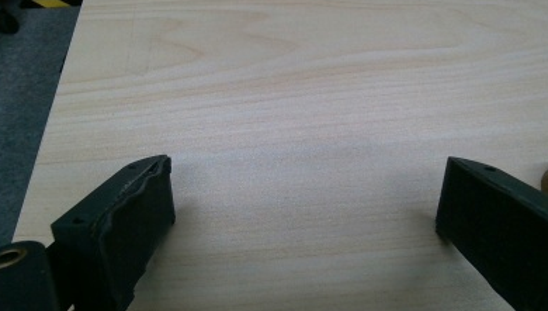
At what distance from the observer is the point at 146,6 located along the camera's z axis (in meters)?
0.147

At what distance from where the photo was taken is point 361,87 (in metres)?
0.123

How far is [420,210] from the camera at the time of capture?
0.326 feet

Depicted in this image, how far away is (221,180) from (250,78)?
0.047m

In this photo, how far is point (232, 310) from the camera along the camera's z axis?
8.7cm

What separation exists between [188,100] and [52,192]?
5.7 centimetres

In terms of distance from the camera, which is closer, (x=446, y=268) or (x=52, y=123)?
(x=446, y=268)

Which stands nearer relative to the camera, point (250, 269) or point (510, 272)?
point (510, 272)

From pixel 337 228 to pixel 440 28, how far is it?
10.7 cm

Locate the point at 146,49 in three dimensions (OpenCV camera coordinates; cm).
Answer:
(-5.6, -4.6, 13.3)

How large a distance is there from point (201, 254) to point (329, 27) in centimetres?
11.1

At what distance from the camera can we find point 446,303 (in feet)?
0.285

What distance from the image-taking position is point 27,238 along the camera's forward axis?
0.095m

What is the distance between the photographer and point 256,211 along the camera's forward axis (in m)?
0.100

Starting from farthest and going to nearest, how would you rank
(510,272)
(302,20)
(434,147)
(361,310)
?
(302,20)
(434,147)
(361,310)
(510,272)

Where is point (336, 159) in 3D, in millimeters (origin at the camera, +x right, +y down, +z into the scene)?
(22, 2, 108)

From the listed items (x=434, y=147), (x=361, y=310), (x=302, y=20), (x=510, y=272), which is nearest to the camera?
(x=510, y=272)

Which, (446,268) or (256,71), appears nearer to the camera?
(446,268)

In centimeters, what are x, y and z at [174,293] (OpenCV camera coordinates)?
(-2.9, 4.0, 8.9)

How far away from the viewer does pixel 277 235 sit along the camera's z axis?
96 millimetres

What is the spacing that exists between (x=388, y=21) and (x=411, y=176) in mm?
79

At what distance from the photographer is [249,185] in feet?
0.341

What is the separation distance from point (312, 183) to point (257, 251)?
1.13 inches
